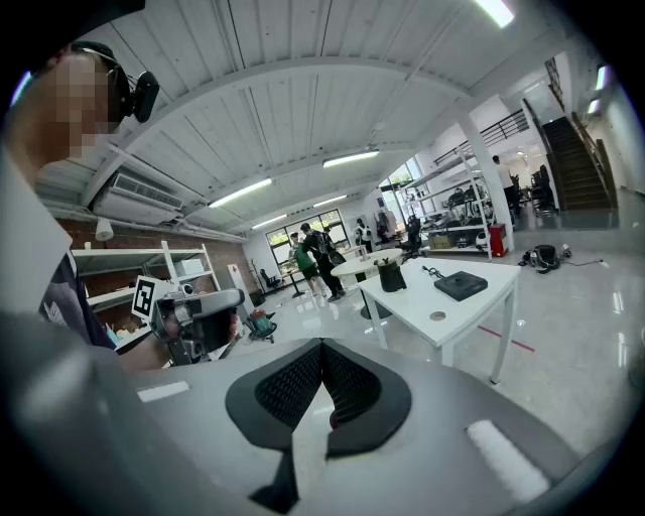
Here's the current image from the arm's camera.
In this image, the depth of point (225, 148) is roughly 1.61 m.
The depth at point (266, 136) is 1.74 m.
Of point (190, 244) and point (410, 279), the lower depth value goes to point (410, 279).
